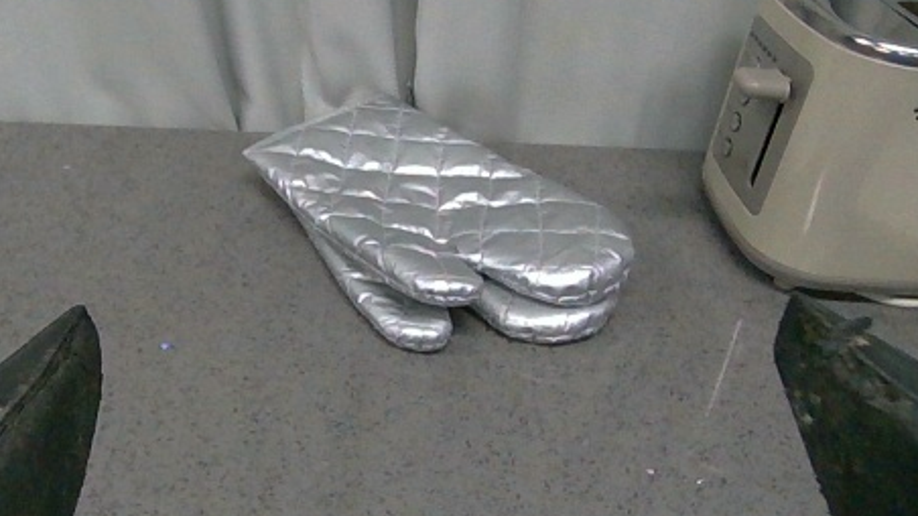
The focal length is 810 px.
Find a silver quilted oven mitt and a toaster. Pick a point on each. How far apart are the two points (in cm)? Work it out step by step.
Silver quilted oven mitt: pixel (415, 210), depth ≈ 56.1 cm
Toaster: pixel (851, 169), depth ≈ 48.0 cm
Difference across the image ≈ 25.6 cm
Depth difference = 56.1 − 48.0 = 8.1 cm
Straight-line distance = √(difference across the image² + depth difference²) = √(25.6² + 8.1²) = 26.9 cm
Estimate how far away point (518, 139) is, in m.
0.715
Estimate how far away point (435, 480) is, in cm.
41.3
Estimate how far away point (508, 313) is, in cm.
49.6
